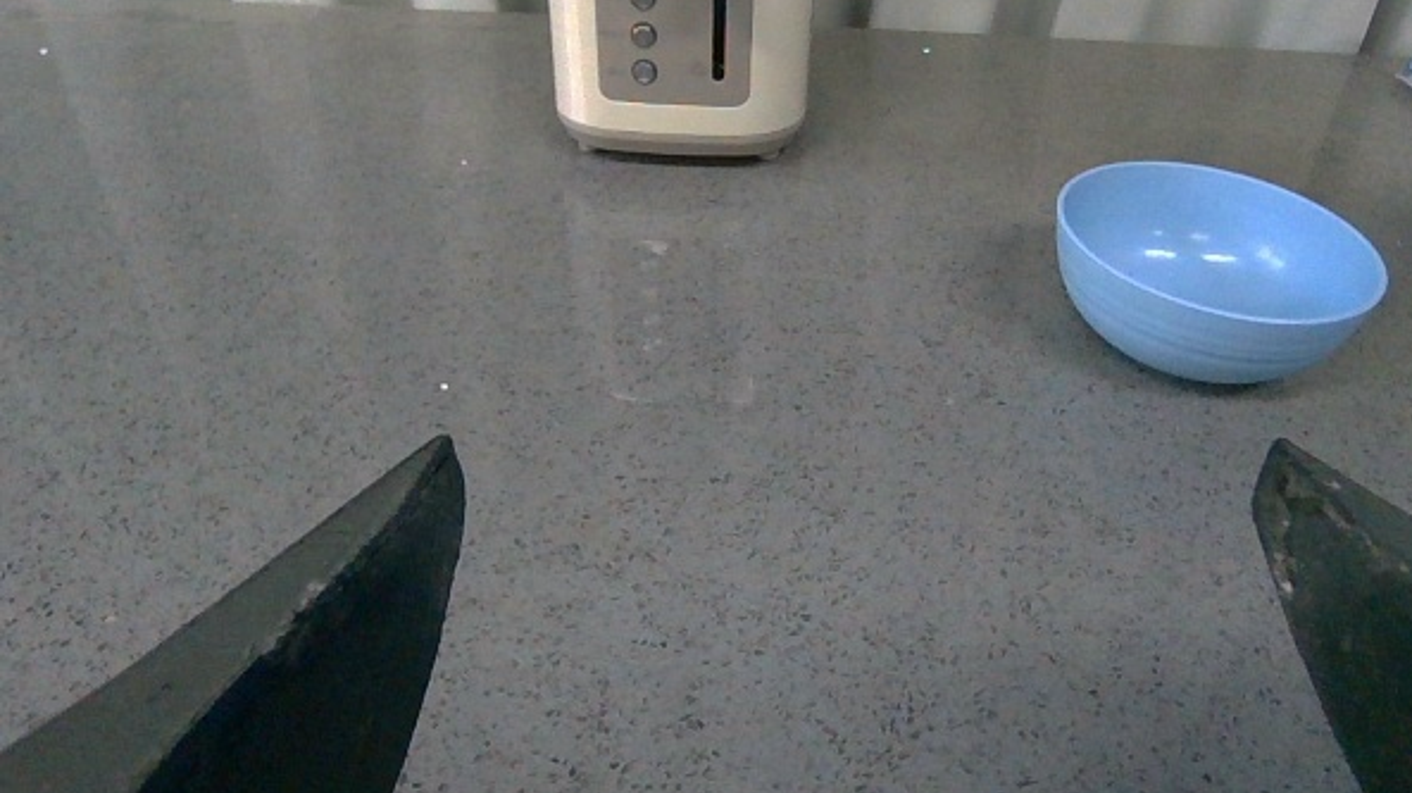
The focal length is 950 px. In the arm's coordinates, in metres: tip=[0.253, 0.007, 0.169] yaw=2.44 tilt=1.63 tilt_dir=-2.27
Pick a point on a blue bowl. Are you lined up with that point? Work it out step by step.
Blue bowl: at (1220, 267)
Where the gripper would land if it went straight down: below the image
Gap right in the image: about 0.216 m
Gap up in the image: about 0.325 m
Image right, in the arm's axes = (cos(yaw), sin(yaw)) = (cos(2.44), sin(2.44)) = (-0.764, 0.645)
Image up, in the arm's axes = (-sin(yaw), cos(yaw)) = (-0.645, -0.764)
Move = gap right * image right + gap up * image up = 0.216 * (-0.764, 0.645) + 0.325 * (-0.645, -0.764) = (-0.375, -0.109) m
New position = tip + move = (0.253, 0.007) + (-0.375, -0.109) = (-0.122, -0.102) m
Length of the move = sqrt((-0.375)^2 + (-0.109)^2) = 0.391 m
Lined up (within 0.02 m)? 0.391 >= 0.02, so no
